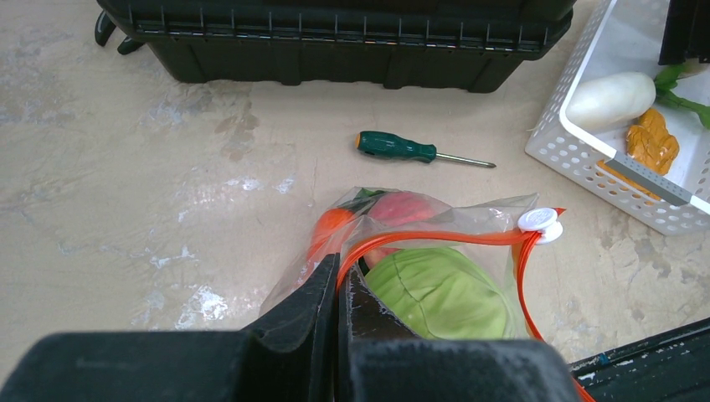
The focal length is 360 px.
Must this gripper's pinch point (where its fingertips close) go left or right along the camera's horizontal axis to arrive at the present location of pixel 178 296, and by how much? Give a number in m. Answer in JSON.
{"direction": "left", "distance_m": 0.164}

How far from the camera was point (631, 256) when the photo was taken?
1.316 ft

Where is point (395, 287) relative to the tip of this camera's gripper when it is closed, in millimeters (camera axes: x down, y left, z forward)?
(24, -28, 57)

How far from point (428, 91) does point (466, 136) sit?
0.07 meters

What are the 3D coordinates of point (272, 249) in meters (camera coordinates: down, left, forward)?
(0.047, 0.087, 0.362)

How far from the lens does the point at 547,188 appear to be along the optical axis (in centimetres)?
41.4

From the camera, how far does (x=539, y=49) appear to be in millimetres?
333

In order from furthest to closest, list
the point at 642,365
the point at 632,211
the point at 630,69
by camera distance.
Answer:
1. the point at 630,69
2. the point at 632,211
3. the point at 642,365

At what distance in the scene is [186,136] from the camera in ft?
1.27

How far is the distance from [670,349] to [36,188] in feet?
2.19

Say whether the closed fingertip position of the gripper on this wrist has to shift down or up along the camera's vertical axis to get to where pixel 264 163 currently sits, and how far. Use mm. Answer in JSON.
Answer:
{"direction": "up", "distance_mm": 66}

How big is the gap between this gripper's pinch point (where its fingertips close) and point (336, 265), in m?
0.02

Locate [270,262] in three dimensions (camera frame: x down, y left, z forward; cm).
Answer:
(5.9, 8.8, 35.8)

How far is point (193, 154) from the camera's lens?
38.2cm

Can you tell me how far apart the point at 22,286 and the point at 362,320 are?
400mm

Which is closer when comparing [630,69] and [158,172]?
[158,172]

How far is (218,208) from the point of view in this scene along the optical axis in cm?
36.8

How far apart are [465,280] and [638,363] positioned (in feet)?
0.99

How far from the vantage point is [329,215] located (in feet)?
1.05

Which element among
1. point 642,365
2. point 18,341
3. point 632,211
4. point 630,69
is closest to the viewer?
point 18,341

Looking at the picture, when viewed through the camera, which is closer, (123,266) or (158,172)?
(123,266)

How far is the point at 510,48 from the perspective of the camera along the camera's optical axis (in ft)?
1.08

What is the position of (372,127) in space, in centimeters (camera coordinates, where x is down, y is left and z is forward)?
(-8.5, -1.4, 41.3)

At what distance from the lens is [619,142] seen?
1.420 ft

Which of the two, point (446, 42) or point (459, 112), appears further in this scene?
point (459, 112)

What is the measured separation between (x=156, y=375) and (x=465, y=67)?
16.14 inches

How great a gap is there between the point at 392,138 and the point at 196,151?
0.21 meters
